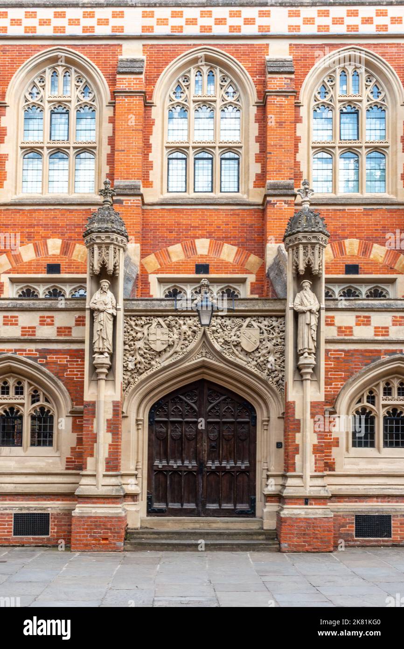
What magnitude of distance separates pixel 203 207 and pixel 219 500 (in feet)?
23.3

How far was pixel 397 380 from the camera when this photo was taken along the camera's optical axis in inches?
542

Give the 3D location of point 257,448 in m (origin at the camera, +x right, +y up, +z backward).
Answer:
(1.00, -2.23, -13.63)

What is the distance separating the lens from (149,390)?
1356cm

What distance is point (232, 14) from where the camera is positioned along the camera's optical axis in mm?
18125

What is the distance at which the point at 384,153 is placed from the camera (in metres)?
17.9

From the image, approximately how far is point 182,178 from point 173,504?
797cm

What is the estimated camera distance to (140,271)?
17219 millimetres

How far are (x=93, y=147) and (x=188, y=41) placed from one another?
3.40 m

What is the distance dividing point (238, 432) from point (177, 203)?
6.19 meters

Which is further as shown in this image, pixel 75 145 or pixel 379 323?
pixel 75 145

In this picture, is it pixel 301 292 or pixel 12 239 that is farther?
pixel 12 239

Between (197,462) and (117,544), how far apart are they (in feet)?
6.77

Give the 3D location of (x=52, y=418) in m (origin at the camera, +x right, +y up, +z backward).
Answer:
(-2.73, -1.71, -13.85)

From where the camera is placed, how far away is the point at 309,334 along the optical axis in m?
13.0

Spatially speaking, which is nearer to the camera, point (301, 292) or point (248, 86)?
point (301, 292)

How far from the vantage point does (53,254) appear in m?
17.5

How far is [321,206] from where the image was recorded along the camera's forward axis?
57.6ft

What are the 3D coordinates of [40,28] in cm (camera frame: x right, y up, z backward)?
(-388, 710, -1819)

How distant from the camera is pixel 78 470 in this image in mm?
13602

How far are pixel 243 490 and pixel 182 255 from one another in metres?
6.06
